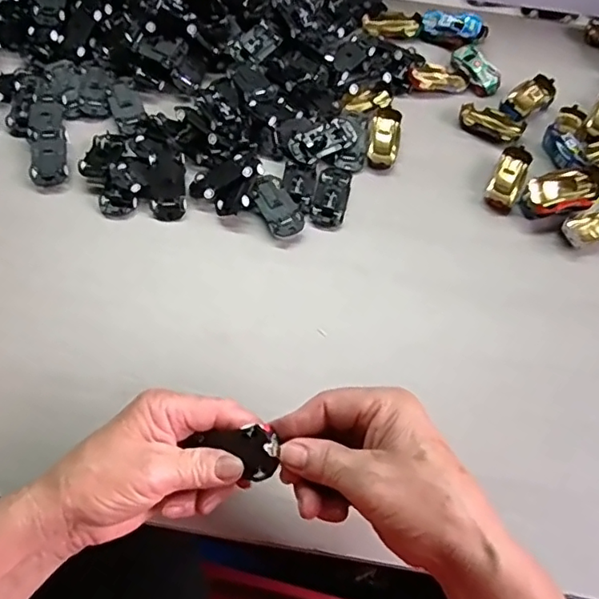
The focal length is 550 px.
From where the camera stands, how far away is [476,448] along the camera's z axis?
418 mm

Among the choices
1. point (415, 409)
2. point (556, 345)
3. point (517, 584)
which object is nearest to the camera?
point (517, 584)

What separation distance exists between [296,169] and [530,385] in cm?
27.4

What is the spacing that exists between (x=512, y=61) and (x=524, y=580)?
0.532 metres

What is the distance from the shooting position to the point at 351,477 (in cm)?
27.6

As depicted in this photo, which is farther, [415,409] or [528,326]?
[528,326]

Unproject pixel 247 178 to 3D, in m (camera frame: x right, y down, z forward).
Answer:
(-0.046, -0.105, 0.481)

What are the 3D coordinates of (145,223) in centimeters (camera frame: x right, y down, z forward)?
(-13.4, -6.6, 47.9)

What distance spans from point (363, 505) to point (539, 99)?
18.49 inches

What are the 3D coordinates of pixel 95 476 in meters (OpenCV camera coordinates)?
(-0.107, 0.093, 0.289)

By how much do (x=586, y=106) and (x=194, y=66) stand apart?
1.301 feet

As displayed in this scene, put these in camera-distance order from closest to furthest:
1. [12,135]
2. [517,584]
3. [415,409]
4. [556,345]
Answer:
[517,584] → [415,409] → [556,345] → [12,135]

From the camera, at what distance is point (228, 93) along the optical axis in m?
0.541

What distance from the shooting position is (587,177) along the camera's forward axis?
485 millimetres

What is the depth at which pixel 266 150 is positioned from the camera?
0.516 meters

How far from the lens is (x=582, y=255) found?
1.579 feet

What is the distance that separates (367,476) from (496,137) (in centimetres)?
38.8

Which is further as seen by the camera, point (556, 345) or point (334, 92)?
point (334, 92)

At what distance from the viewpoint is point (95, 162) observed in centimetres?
48.9

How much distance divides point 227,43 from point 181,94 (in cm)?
7.1

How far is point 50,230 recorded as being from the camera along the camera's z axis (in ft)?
1.569

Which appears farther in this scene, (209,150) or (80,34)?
(80,34)

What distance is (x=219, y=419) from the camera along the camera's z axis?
32.3 cm
